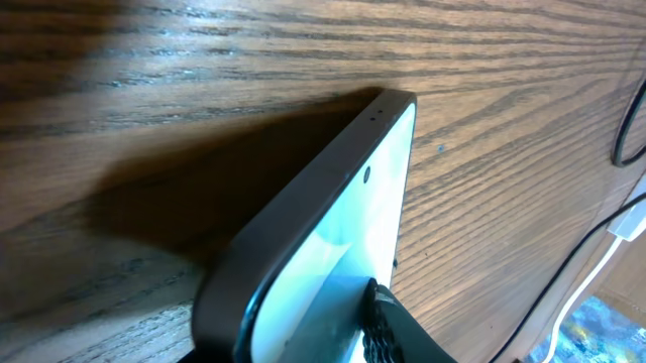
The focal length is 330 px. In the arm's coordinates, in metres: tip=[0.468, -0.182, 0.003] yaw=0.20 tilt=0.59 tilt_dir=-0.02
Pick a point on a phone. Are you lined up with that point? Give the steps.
Phone: pixel (277, 313)
Where the gripper would land: (320, 298)
Offset right in the picture ≈ -0.021 m
Offset up in the picture ≈ 0.032 m (as if seen from straight overhead; perspective puts the point's pixel below the landing spot)
Picture right, in the arm's axes = (cos(yaw), sin(yaw)) = (cos(0.20), sin(0.20)) = (0.980, 0.199)
Picture up, in the arm's axes = (-sin(yaw), cos(yaw)) = (-0.199, 0.980)
Move = offset right × picture right + offset up × picture up = -0.021 × (0.980, 0.199) + 0.032 × (-0.199, 0.980) = (-0.027, 0.027) m
Goal = tip + move = (0.468, -0.182) + (-0.027, 0.027) = (0.441, -0.155) m
Length of the move = √((-0.027)² + 0.027²) = 0.038 m
Lined up (within 0.02 m)? 0.038 ≥ 0.02, so no
